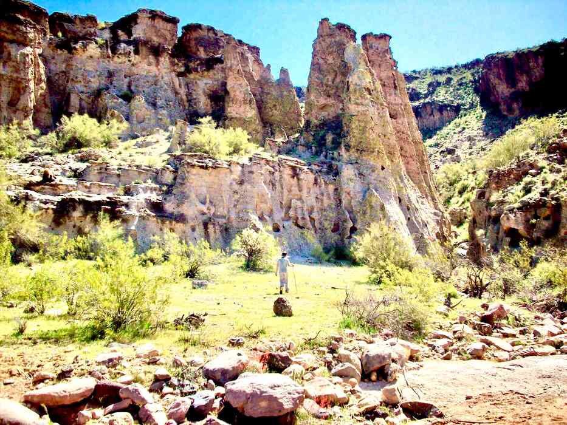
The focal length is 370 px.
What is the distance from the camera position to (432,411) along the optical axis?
5.29 meters

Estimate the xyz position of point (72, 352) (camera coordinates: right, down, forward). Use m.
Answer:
(-3.53, 2.35, 6.26)

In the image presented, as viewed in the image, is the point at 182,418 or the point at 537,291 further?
the point at 537,291

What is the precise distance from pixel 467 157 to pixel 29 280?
5530 cm

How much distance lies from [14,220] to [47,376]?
1474 centimetres

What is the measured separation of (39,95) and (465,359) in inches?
1279

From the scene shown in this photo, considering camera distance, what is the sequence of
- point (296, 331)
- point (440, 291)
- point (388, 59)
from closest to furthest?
point (296, 331), point (440, 291), point (388, 59)

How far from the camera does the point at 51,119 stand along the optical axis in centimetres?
2862

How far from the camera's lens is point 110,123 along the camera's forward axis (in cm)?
2842

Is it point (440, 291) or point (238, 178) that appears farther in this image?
point (238, 178)

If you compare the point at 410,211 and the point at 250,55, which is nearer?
the point at 410,211

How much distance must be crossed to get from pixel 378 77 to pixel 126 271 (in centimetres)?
3557

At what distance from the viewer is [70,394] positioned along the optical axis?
4.65m

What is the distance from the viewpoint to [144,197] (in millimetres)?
21750

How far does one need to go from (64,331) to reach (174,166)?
1804cm

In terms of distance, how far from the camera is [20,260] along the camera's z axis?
16656mm

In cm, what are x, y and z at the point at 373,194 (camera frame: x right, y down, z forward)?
(688, -137, 2858)

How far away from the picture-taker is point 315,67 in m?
35.2

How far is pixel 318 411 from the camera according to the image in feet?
16.5

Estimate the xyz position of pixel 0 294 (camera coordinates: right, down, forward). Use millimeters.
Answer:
(-6674, 1945, 8820)

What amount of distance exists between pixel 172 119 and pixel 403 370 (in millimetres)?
31539

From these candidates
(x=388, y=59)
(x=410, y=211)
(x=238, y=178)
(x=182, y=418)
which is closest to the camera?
(x=182, y=418)

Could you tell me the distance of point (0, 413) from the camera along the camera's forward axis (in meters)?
3.88
